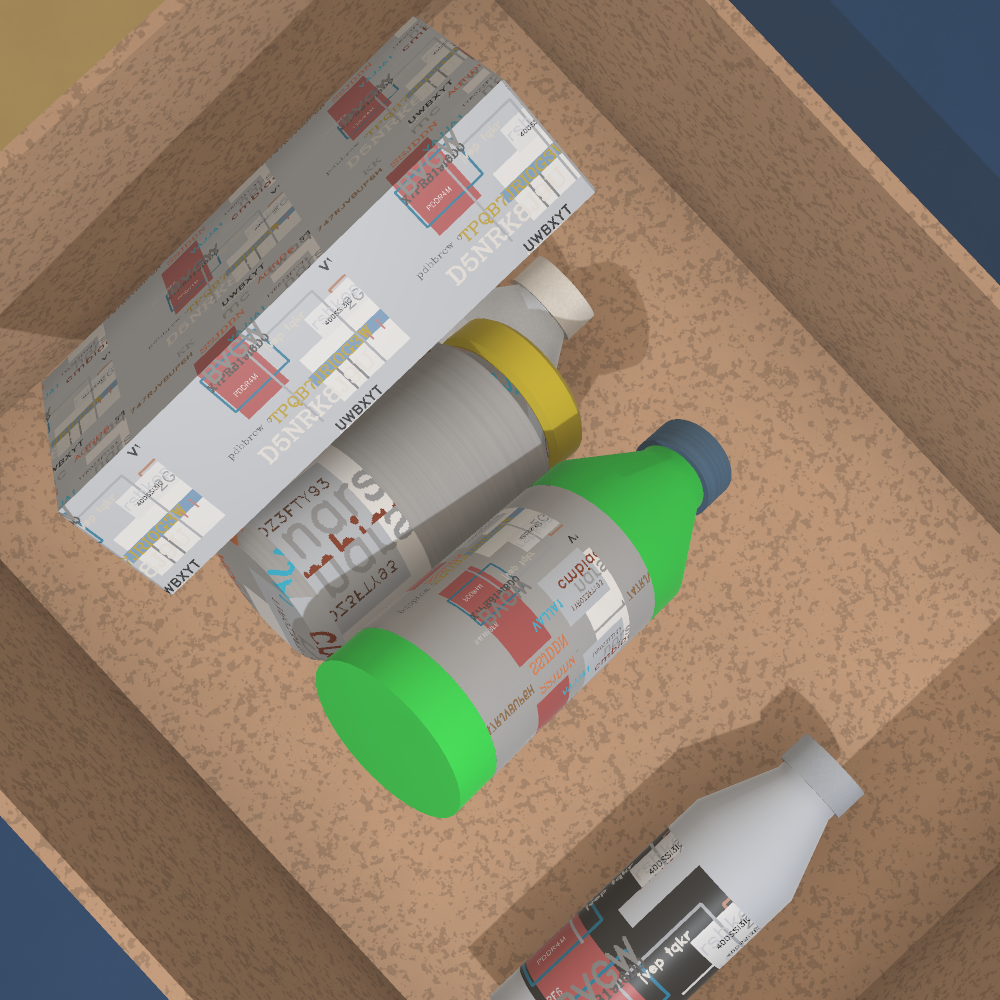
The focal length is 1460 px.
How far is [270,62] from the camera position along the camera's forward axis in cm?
48.6

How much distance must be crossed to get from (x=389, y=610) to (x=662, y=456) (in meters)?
0.11

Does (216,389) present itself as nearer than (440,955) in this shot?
Yes

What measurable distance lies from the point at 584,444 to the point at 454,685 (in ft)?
0.64

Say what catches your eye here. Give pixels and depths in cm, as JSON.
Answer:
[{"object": "jar", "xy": [404, 486], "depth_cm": 43.6}]

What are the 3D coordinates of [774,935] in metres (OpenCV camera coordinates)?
(0.106, 0.168, 0.563)

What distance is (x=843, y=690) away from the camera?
1.859 ft

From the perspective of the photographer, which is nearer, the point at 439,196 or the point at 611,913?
the point at 439,196

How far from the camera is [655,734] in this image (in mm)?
566

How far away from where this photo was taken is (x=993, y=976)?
49.6cm

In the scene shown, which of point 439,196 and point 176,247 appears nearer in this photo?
point 439,196

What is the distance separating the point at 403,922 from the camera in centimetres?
56.3

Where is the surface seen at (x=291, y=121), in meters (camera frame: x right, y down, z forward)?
(-0.078, -0.142, 0.548)

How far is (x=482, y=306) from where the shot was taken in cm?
52.1

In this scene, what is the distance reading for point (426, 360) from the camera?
46.2 centimetres

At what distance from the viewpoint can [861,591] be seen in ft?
1.86

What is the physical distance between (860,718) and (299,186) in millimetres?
298

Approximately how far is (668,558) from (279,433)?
12.2 cm
